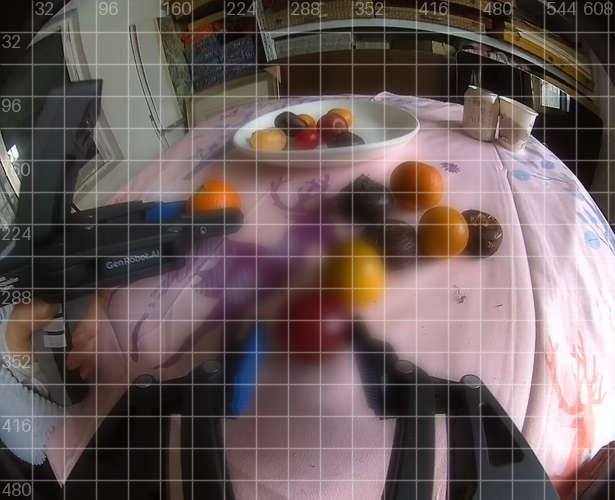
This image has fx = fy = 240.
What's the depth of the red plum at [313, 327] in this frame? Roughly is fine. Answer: 10 centimeters
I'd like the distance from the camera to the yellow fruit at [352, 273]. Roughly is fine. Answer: 12 centimeters
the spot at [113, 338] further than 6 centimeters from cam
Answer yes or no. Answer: yes
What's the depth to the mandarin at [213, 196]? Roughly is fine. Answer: 15 centimeters
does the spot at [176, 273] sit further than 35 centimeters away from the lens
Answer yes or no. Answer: no
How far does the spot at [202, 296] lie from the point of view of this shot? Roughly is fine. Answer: 16 centimeters
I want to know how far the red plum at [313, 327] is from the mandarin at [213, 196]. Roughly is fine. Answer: 12 centimeters
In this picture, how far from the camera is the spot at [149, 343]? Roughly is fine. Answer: 14 centimeters
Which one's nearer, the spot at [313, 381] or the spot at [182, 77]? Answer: the spot at [313, 381]
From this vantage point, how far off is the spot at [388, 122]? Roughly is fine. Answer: 31 centimeters
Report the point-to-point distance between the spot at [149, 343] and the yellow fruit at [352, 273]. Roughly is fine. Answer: 15 centimeters
